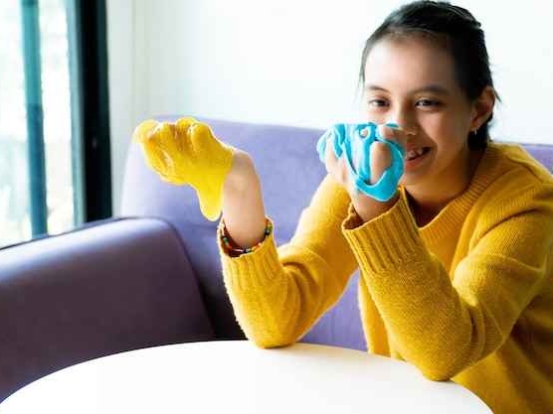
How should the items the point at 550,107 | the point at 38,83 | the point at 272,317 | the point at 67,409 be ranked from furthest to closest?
the point at 38,83
the point at 550,107
the point at 272,317
the point at 67,409

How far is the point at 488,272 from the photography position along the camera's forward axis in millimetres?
954

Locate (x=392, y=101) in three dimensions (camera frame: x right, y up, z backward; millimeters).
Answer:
(164, 149, -1059)

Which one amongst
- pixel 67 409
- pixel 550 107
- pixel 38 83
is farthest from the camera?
pixel 38 83

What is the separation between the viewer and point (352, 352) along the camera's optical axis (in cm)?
100

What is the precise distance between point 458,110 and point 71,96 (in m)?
1.41

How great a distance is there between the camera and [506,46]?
5.39ft

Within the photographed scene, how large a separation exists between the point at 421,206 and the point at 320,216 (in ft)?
0.55

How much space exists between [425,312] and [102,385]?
393 millimetres

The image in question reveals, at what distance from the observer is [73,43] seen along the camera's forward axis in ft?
7.06

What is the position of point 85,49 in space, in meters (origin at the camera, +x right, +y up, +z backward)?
(-0.55, 0.46, -2.17)

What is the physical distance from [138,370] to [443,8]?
0.67 metres

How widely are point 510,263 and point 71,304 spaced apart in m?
0.86

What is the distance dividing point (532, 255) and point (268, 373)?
0.39m

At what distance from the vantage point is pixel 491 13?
1.65 meters

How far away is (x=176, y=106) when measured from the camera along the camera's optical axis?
7.43 ft

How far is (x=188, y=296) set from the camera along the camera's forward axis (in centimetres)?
174

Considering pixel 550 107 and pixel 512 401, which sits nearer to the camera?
pixel 512 401

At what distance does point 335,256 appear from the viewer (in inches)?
45.5

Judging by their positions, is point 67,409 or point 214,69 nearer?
point 67,409

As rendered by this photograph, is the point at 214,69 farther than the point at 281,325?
Yes

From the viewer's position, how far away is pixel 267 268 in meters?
1.00

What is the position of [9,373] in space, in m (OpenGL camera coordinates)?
(-0.47, -0.29, -1.30)
